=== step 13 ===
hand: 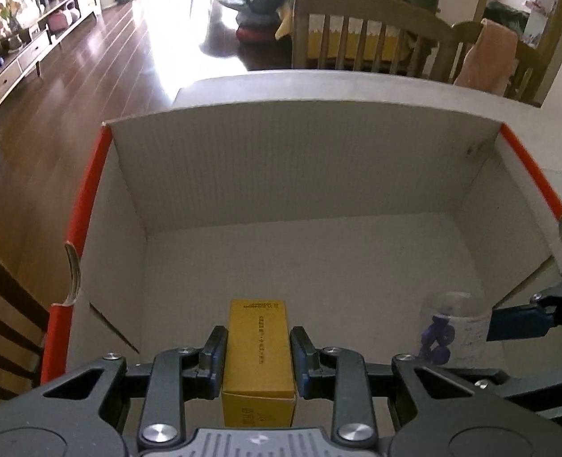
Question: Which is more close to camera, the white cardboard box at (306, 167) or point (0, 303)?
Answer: white cardboard box at (306, 167)

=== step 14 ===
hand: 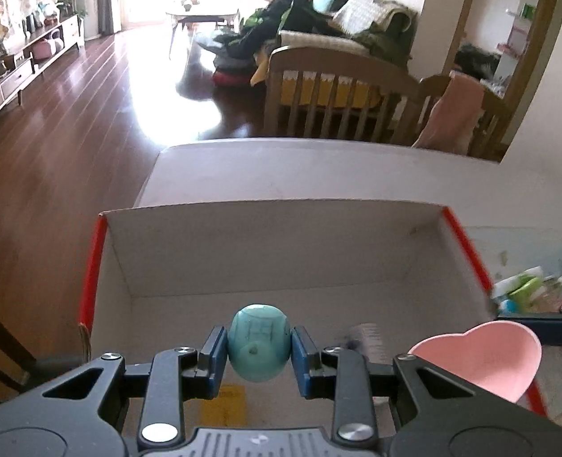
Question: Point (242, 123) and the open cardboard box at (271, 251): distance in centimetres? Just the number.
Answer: 188.6

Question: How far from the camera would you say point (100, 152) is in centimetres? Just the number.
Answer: 165.9

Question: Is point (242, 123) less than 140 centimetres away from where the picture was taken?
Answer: nope

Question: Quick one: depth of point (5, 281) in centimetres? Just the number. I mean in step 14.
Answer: 102.2

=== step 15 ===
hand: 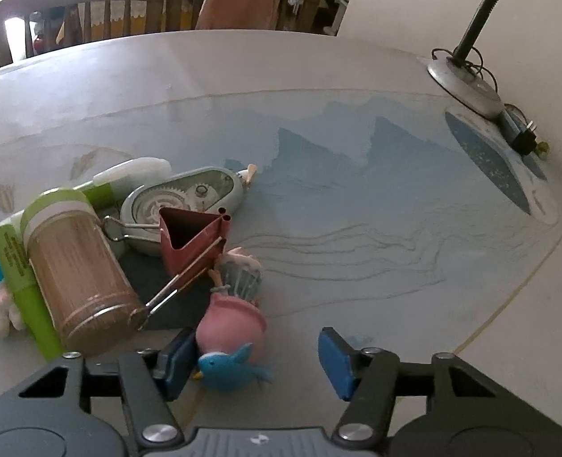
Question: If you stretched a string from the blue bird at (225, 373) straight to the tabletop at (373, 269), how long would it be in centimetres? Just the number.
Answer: 13.0

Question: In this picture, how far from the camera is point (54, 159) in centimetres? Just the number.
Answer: 21.0

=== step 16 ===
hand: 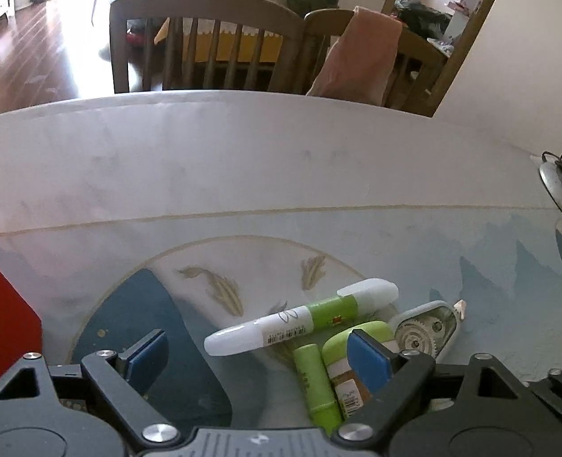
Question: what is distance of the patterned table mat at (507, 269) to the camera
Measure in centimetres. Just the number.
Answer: 31.3

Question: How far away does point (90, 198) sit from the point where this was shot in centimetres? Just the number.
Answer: 23.6

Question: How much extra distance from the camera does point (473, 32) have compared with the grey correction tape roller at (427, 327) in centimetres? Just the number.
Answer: 156.3

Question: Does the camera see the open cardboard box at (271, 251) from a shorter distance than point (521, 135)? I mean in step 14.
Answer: yep

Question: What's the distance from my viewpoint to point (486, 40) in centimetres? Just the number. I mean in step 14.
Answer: 333.7

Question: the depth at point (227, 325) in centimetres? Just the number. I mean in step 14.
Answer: 27.8

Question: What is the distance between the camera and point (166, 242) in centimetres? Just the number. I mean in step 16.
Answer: 23.0

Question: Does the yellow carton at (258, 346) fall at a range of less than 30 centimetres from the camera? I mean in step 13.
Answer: yep

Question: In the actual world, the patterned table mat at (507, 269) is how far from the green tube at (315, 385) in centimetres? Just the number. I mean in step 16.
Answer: 27.7

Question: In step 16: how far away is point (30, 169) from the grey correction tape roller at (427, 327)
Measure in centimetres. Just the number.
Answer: 35.8

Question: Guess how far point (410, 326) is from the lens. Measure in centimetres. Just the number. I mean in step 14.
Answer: 30.2

